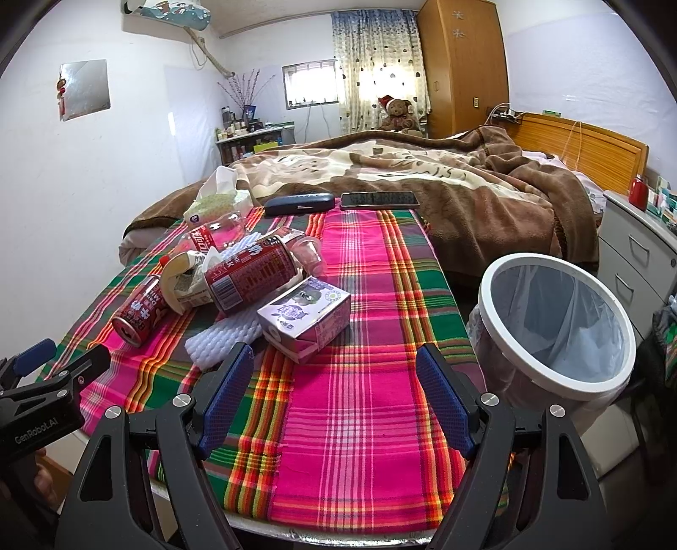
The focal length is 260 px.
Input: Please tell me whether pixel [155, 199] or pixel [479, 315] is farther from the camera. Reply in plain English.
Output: Pixel [155, 199] is further.
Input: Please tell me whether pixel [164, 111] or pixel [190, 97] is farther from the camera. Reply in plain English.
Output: Pixel [190, 97] is further.
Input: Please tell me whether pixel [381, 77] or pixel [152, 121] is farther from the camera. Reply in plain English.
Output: Pixel [381, 77] is further.
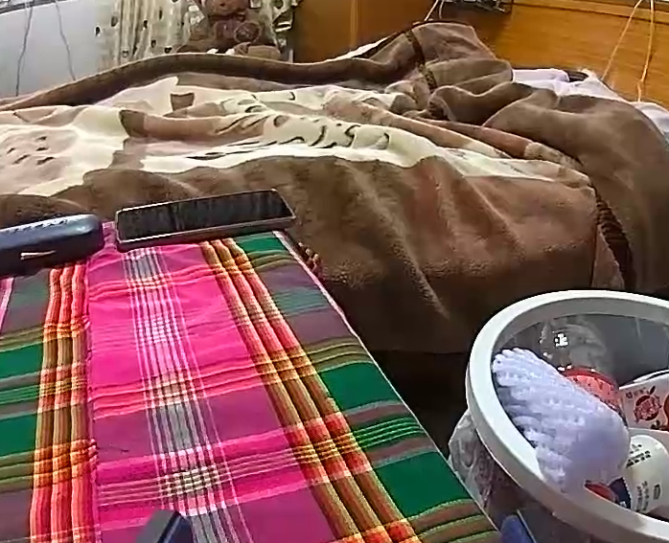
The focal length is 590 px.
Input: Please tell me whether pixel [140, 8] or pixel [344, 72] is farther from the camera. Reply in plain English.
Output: Pixel [140, 8] is further.
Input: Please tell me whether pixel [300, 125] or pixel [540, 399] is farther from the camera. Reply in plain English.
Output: Pixel [300, 125] is further.
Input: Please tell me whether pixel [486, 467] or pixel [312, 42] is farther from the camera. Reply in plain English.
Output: Pixel [312, 42] is further.
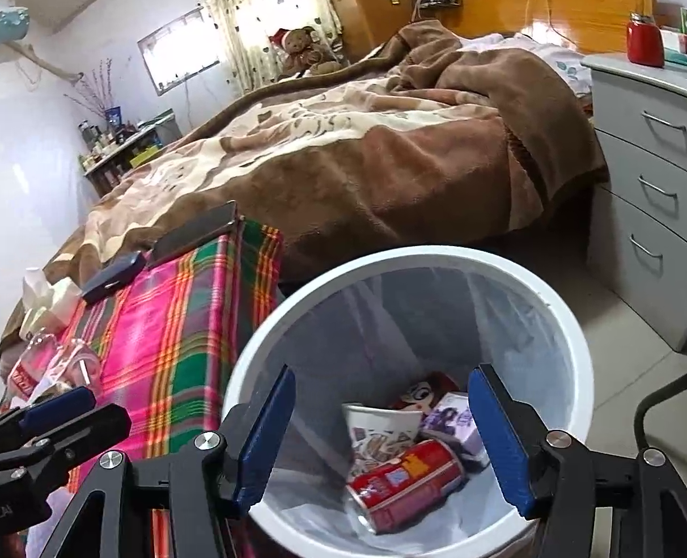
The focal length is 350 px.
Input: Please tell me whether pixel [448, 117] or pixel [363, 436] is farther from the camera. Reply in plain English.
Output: Pixel [448, 117] is further.
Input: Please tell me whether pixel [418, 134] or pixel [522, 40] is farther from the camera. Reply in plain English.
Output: Pixel [522, 40] is further.
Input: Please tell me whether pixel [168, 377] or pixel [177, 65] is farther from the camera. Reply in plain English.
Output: Pixel [177, 65] is further.
